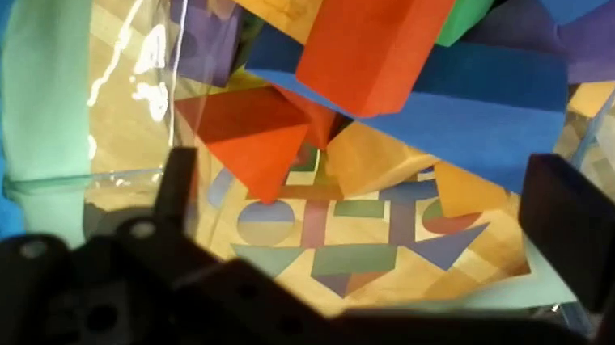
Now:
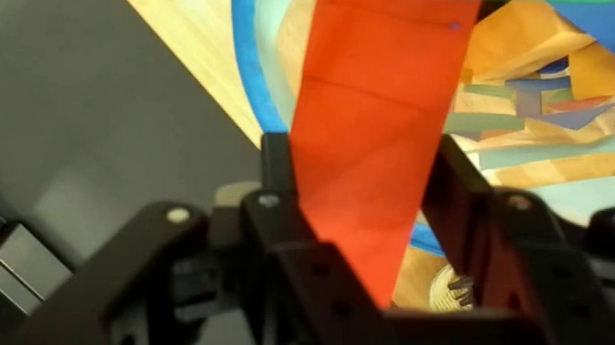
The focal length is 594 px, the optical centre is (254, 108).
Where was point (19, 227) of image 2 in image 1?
hidden
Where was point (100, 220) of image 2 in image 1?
hidden
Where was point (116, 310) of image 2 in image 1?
on the gripper
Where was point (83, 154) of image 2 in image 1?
hidden
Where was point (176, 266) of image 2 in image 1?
on the gripper
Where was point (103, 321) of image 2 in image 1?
on the gripper
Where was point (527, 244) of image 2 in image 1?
on the gripper
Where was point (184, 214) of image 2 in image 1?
on the gripper
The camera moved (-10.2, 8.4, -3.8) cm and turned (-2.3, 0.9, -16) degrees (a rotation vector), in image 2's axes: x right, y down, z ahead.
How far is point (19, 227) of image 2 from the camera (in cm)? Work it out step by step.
Same point in image 1: hidden, so can't triangulate
Estimated depth ≈ 267.8 cm
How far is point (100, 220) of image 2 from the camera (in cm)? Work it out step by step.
Same point in image 1: hidden, so can't triangulate
Estimated depth ≈ 252.4 cm
